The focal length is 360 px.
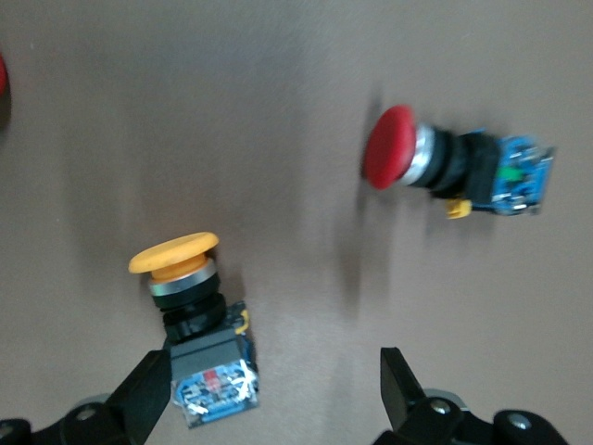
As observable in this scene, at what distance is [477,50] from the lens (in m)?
0.180

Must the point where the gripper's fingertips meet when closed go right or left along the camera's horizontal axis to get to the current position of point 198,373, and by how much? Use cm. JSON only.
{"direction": "left", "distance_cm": 3.1}

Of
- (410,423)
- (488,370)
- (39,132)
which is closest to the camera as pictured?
(410,423)

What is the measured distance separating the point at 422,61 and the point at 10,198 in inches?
8.15

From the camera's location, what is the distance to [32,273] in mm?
167

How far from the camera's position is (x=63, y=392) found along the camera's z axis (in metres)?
0.174

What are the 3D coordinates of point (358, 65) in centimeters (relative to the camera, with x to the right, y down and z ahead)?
(2.9, -7.8, 17.5)

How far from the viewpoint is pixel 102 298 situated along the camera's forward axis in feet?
0.564

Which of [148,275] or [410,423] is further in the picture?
[148,275]

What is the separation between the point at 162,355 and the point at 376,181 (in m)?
0.117

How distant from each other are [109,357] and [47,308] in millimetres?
37

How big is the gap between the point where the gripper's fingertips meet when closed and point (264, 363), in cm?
2.4

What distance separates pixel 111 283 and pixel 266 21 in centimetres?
14.5

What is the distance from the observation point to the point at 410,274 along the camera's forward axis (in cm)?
18.8

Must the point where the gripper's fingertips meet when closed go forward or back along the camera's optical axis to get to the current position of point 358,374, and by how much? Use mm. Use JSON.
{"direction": "forward", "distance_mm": 26}

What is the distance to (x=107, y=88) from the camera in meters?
0.163

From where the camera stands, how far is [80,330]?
17.2 centimetres

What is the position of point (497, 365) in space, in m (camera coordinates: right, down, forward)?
(0.111, 0.079, 0.199)

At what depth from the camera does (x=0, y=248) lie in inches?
6.48

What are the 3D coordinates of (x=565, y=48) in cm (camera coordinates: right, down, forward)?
(13.9, -9.1, 18.6)

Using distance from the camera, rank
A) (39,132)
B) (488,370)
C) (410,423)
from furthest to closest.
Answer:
1. (488,370)
2. (39,132)
3. (410,423)

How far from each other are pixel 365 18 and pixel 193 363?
178 millimetres

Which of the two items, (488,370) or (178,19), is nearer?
(178,19)

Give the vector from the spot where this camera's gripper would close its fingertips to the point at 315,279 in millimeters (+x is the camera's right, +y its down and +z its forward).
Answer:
(19, -32, 19)

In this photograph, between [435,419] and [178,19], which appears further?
[178,19]

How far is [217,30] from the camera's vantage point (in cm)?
16.6

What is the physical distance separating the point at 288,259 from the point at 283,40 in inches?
4.15
